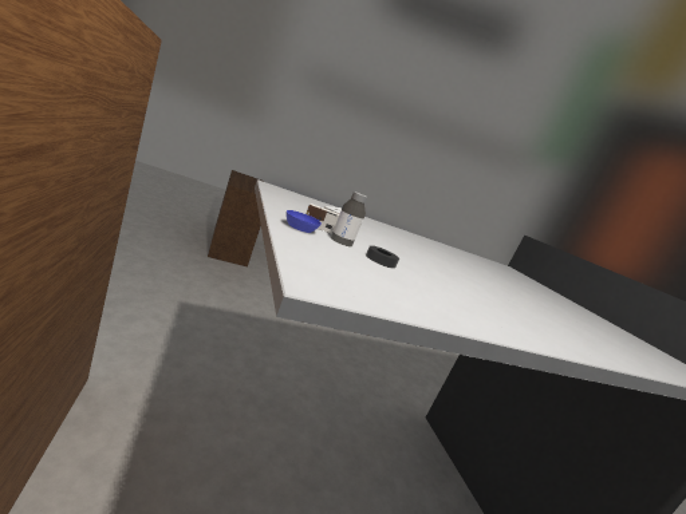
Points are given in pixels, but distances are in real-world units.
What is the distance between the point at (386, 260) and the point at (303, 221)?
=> 176 millimeters.
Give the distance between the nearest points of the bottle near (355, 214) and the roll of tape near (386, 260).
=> 35 millimeters.
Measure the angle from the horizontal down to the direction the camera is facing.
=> 15°.
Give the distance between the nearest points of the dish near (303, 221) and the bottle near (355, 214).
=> 30 millimeters.
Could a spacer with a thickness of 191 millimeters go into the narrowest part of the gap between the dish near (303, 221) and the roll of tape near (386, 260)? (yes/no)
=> No.
